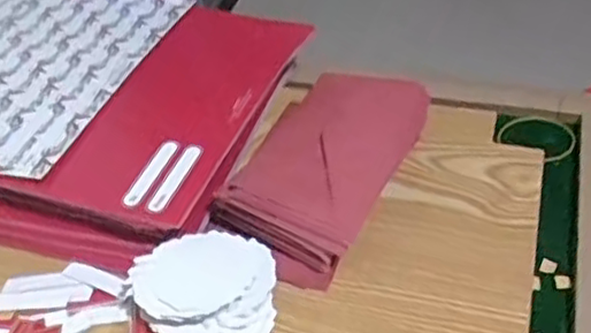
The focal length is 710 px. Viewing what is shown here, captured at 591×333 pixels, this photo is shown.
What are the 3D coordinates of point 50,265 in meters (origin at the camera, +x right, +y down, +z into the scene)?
(-0.173, 0.070, 0.511)

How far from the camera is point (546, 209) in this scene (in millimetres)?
516

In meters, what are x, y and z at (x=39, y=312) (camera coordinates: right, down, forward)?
(-0.171, 0.098, 0.485)

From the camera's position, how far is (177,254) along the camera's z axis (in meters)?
0.474

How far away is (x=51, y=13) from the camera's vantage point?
2.199ft

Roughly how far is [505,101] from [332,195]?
8.05 inches

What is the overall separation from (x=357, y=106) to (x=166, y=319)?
228mm

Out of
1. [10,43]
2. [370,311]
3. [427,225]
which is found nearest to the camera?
[370,311]

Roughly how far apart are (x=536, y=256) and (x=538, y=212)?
0.037 meters

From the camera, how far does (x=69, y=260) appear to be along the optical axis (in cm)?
51.5

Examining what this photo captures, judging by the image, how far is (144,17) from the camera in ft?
2.113

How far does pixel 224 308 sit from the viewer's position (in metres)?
0.442

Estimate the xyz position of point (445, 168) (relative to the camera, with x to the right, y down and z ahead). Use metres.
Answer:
(0.118, 0.002, 0.553)

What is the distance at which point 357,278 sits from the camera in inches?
19.03

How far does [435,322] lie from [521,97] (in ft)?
0.785

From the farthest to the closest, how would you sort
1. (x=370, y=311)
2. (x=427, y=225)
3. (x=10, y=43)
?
1. (x=10, y=43)
2. (x=427, y=225)
3. (x=370, y=311)

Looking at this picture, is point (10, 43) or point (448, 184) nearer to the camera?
point (448, 184)

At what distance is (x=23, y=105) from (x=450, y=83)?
13.94 inches

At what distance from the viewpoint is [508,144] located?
1.841ft

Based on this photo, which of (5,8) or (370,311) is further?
(5,8)

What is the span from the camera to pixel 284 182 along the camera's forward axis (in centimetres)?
49.9

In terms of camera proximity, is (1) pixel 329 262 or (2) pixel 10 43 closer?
(1) pixel 329 262

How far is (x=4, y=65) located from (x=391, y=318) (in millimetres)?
387
